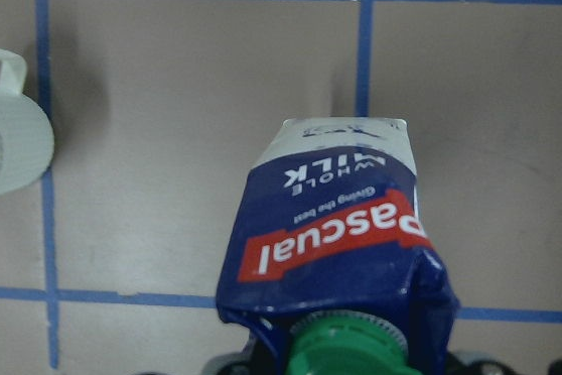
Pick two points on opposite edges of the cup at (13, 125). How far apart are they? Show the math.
Actual span ~ 10.1 cm
Opposite edges: (13, 52), (13, 190)
Span in pixels = 190 - 52 = 138 px
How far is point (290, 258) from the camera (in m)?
0.13
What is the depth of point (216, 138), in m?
0.36
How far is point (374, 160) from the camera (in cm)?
16.5
